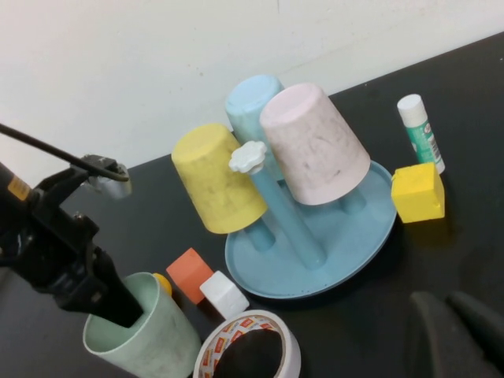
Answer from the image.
(1) If a level laser beam moves downward across the image from its top, which of the pink cup @ <324, 161> or the light blue cup @ <249, 98> does it cross first?
Solution: the light blue cup
(2) To stop the light blue cup @ <249, 98> from being pushed sideways into the yellow cube @ <417, 184>, which side of the light blue cup @ <249, 98> should a stopper go on, left or right, as the camera sees it?
Solution: right
(3) If the image were spun half a turn in its own plane, would the yellow cup @ <228, 202> lie to the left or right of the pink cup @ <324, 161>?
Solution: right
(4) Which should a helper touch first if told to work through the objects from right to left in this photo, the pink cup @ <324, 161> or the yellow cube @ <417, 184>?
Solution: the yellow cube
